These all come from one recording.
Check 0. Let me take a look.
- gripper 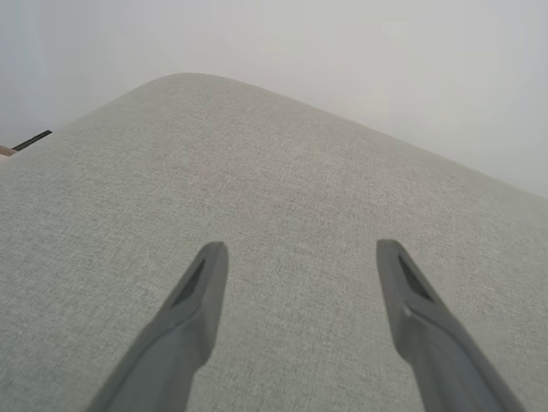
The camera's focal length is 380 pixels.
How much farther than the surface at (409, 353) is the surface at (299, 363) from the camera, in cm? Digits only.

13.9

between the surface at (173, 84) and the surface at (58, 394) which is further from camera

surface at (173, 84)

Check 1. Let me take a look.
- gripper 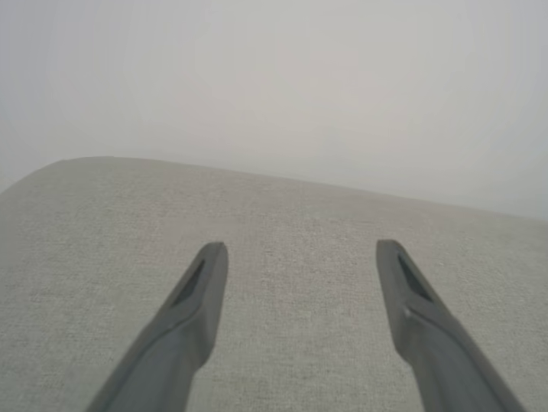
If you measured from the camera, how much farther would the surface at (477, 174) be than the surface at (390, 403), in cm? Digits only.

43.4

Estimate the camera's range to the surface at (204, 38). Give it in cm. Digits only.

56.3

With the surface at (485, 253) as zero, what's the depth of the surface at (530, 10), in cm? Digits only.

13.7

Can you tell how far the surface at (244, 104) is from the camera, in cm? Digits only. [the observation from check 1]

61.2

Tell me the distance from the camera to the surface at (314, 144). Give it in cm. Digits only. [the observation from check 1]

64.3

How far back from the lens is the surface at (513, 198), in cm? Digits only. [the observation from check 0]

41.7

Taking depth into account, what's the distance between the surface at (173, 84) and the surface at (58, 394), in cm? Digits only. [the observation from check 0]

37.5

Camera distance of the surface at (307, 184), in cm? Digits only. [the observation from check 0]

33.6

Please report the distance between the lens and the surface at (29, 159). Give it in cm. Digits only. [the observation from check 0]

30.3

